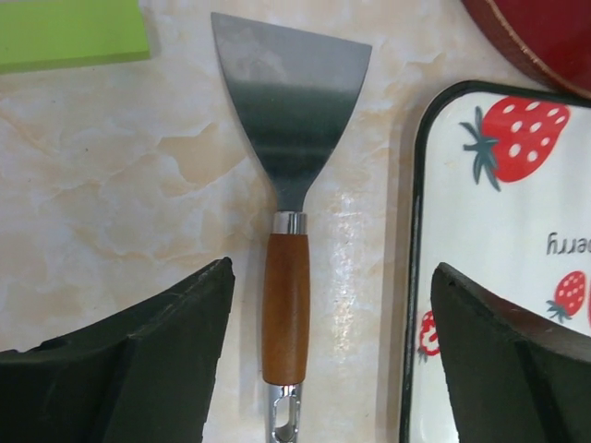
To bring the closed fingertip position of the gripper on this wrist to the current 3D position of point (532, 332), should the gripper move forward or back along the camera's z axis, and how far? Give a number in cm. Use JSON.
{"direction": "back", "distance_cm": 6.8}

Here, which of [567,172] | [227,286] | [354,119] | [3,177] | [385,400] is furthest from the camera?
[567,172]

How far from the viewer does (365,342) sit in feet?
0.806

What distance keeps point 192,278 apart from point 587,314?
0.316 meters

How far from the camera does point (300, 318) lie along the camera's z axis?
0.207 m

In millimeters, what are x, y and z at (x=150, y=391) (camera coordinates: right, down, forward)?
(-30, 36, 87)

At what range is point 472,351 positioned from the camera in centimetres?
10.1

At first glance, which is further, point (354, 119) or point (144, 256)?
point (354, 119)

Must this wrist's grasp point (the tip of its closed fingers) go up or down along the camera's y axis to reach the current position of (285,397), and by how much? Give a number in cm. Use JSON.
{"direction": "down", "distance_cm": 7.4}

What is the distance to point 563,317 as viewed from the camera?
0.942ft

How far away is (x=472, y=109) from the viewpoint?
0.800 feet

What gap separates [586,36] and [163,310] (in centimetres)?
33.7

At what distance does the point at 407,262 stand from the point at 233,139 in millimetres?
121

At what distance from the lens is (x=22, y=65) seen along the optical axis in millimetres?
179

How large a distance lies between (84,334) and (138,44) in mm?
150

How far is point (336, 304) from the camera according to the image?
0.238 metres

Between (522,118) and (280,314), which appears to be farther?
(522,118)

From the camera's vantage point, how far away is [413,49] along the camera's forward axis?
0.238 metres

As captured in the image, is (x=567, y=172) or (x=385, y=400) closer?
(x=385, y=400)

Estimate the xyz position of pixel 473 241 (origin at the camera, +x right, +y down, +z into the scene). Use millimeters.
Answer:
(119, 13, 258)

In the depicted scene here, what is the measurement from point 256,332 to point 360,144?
0.124 m

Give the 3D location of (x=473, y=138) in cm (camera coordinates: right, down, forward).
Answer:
(11.6, -5.4, 25.1)

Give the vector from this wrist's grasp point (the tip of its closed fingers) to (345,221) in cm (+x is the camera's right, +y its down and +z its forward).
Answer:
(1.8, -1.9, 8.7)

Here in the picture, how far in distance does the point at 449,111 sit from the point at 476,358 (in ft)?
0.591

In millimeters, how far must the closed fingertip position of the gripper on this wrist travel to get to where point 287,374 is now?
84

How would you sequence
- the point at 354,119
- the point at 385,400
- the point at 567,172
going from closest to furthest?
the point at 354,119, the point at 385,400, the point at 567,172

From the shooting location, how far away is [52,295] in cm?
19.8
